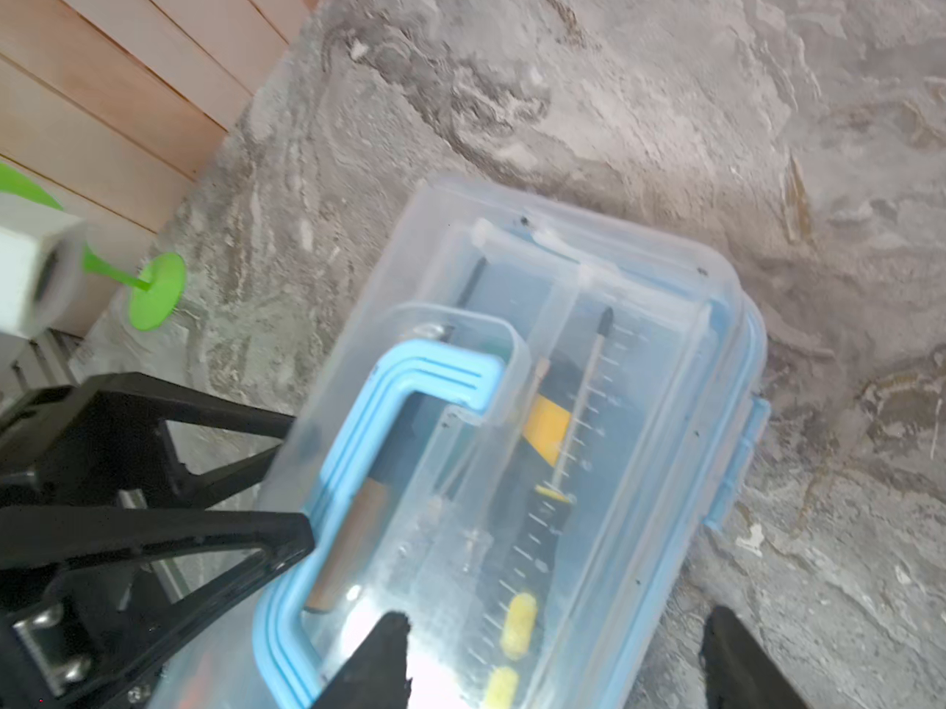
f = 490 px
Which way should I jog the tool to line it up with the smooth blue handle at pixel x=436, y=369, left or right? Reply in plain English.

My answer: left.

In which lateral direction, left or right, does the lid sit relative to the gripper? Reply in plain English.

Left for the lid.

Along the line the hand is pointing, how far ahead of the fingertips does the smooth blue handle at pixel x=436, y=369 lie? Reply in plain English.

Around 9.4 centimeters to go.

